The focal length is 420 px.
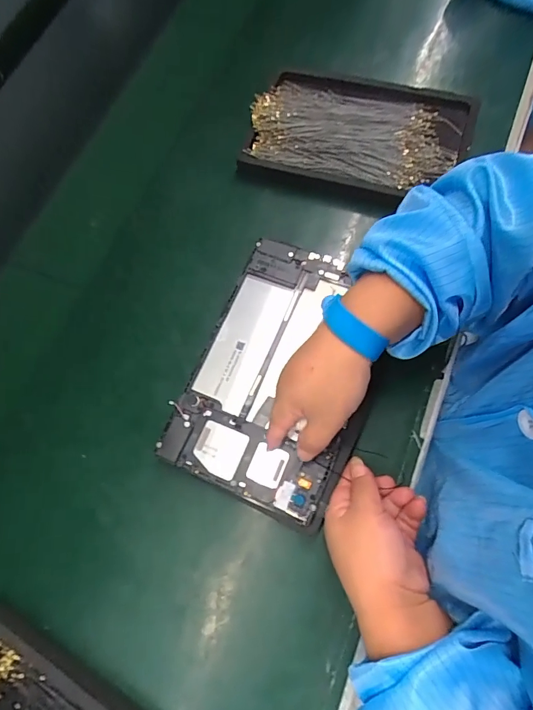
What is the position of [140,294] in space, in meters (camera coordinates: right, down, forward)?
(-0.137, -0.066, 0.451)

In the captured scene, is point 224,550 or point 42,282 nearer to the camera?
point 224,550

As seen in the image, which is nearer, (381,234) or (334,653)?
(381,234)

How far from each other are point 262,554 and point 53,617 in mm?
187

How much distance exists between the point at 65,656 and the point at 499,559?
13.30 inches

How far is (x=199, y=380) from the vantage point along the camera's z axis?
388 mm

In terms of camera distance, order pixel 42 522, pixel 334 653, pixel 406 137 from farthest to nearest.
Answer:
pixel 406 137, pixel 42 522, pixel 334 653

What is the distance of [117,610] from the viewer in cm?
35.3

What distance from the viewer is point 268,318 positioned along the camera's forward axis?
1.319 ft

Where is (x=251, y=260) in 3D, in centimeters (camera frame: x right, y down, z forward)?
(-1.5, -9.6, 42.0)

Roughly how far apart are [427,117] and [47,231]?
0.454 meters

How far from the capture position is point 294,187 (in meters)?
0.460

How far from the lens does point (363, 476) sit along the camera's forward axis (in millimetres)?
340

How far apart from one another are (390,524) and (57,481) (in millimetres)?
301

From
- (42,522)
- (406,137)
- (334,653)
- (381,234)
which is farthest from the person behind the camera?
(406,137)

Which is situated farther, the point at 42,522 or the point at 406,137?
the point at 406,137

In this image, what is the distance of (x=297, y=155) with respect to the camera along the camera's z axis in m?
0.463

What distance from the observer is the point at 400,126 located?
0.453 metres

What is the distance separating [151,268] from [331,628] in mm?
388

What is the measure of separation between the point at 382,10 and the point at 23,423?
1.073 meters

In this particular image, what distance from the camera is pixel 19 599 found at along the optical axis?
360 millimetres

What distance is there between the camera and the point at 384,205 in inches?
17.62

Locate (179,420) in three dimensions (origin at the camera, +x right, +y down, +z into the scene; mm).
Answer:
(-79, 60, 375)
